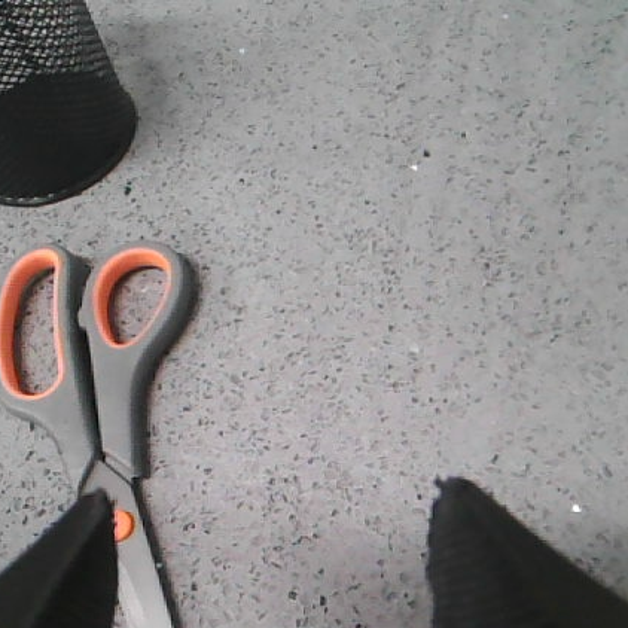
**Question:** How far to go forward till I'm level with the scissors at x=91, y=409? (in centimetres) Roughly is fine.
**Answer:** The fingertips would draw even with the scissors at x=91, y=409 after a forward move of 13 centimetres.

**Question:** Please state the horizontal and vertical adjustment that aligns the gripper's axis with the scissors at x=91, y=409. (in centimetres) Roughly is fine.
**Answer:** To line the gripper up with the scissors at x=91, y=409 in its own frame, it should move 6 centimetres to the left and 4 centimetres down.

